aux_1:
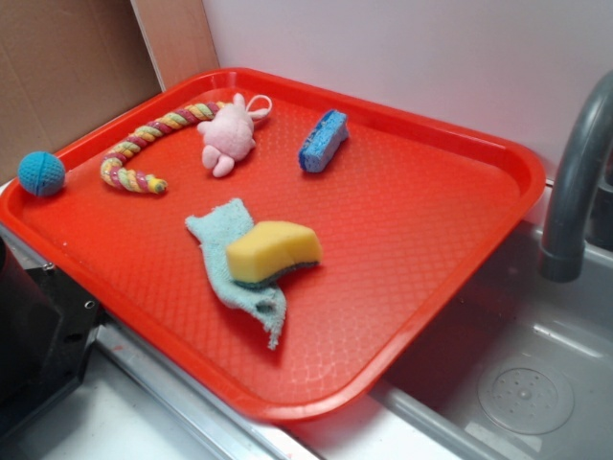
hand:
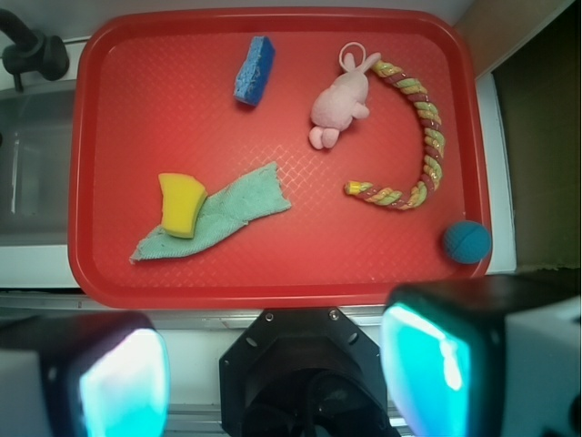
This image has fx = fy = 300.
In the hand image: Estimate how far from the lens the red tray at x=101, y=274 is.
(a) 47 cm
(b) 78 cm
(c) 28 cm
(c)

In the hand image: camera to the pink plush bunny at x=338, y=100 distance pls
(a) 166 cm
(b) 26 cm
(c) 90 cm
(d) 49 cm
(b)

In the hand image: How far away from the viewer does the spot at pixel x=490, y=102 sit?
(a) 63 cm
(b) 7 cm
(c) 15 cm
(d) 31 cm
(d)

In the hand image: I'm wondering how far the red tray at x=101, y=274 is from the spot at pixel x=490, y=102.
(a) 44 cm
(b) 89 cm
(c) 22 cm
(a)

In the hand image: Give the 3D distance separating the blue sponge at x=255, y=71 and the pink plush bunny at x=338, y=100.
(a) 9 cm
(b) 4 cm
(a)

